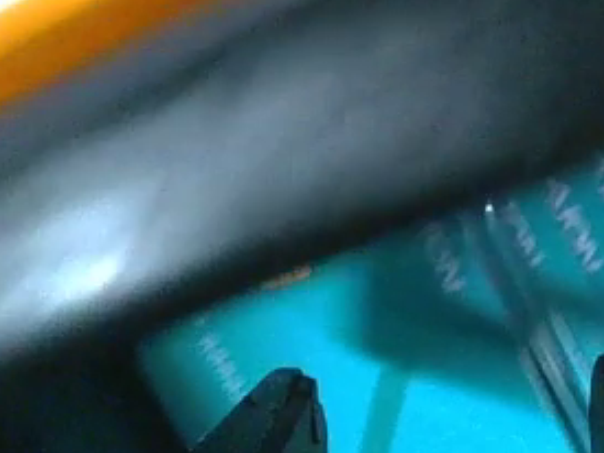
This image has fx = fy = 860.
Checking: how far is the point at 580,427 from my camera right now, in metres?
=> around 0.102 m
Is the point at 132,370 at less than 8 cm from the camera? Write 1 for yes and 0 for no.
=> 0
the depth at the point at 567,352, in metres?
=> around 0.099 m
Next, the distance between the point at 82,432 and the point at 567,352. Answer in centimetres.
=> around 6.3 cm
